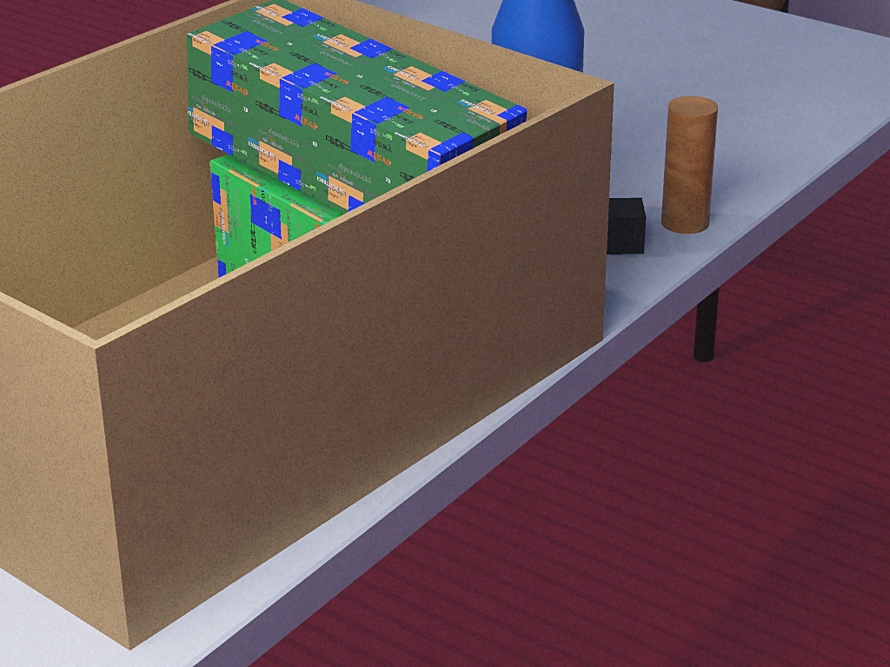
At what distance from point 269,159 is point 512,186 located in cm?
16.4

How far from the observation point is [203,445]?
0.908 meters

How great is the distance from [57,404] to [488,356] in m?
0.286

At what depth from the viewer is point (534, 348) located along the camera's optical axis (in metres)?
1.106

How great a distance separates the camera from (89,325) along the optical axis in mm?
1176

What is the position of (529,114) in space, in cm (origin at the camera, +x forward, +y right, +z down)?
(112.1, 5.0, -12.9)

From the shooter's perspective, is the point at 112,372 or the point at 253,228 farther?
the point at 253,228

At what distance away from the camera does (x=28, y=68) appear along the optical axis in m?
3.524

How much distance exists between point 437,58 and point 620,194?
0.231 metres

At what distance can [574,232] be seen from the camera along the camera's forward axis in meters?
1.096

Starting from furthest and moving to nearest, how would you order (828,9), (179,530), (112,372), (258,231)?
(828,9), (258,231), (179,530), (112,372)

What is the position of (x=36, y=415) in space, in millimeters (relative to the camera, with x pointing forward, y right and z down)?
(886, -190, 38)

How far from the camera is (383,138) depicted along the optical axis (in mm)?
1044

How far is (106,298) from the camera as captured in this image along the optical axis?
3.893ft

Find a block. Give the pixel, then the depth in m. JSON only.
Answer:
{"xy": [626, 227], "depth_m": 1.247}

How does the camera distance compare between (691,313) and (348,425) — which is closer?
(348,425)

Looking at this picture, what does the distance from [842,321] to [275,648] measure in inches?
40.73

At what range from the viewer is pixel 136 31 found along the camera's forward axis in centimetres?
367.6
